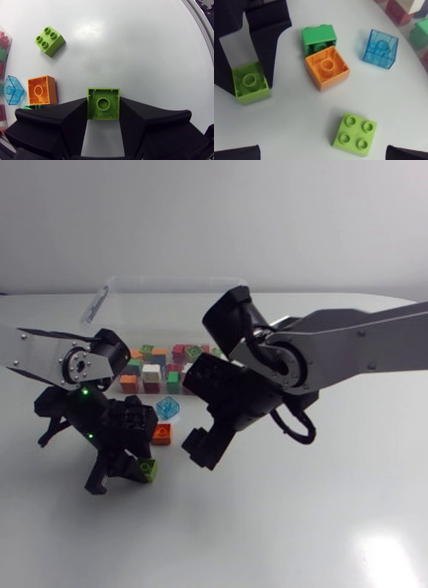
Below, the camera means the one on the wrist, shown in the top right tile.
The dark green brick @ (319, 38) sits 7.7 inches from the camera.
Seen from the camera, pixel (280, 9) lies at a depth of 5.4 inches.
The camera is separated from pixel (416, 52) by 8.9 inches.
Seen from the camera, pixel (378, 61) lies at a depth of 8.2 inches.
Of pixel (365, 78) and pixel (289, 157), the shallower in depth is pixel (289, 157).
